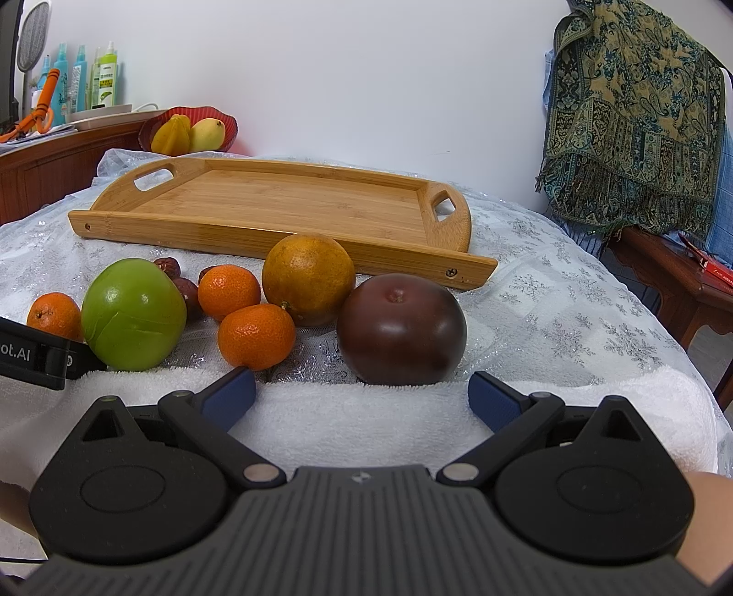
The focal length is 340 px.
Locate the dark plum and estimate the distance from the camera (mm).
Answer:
[402, 329], 150 mm

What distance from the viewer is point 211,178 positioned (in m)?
0.41

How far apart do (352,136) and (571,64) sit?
559 mm

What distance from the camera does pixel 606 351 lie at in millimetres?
208

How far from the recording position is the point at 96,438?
0.06 metres

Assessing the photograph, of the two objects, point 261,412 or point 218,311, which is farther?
point 218,311

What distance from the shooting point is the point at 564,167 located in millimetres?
571

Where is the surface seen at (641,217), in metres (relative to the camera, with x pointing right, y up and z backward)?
(0.636, 0.171, -0.576)

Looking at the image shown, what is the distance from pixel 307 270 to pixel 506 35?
785mm

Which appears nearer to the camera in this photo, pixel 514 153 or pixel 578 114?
pixel 578 114

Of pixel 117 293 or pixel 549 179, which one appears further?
pixel 549 179

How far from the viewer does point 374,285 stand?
0.17 metres

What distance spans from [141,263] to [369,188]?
33.1 cm

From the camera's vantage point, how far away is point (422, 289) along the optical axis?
0.17 m

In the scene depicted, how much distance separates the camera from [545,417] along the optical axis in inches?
2.92

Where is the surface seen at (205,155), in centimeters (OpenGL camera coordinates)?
(-27.4, 23.8, -51.2)

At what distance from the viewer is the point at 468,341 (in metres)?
0.20

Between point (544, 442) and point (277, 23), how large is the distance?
0.88 meters
